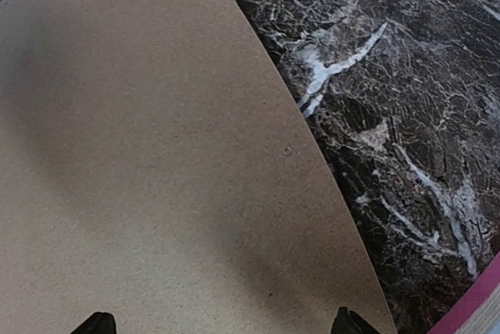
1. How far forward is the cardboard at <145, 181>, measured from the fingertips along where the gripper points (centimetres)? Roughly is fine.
8 cm
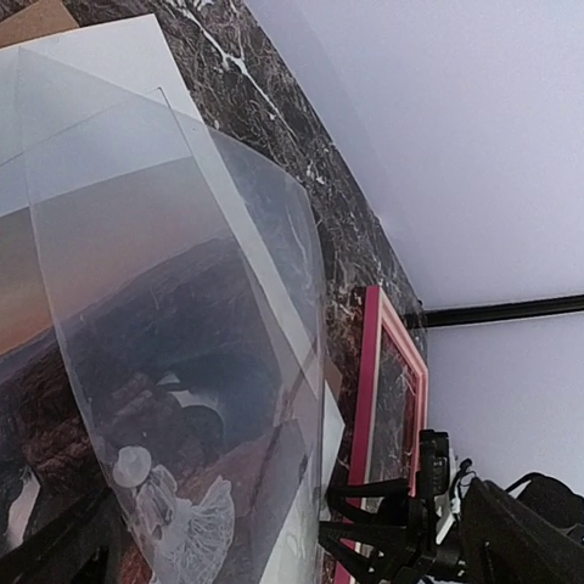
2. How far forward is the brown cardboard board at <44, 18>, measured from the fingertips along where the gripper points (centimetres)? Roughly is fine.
14 cm
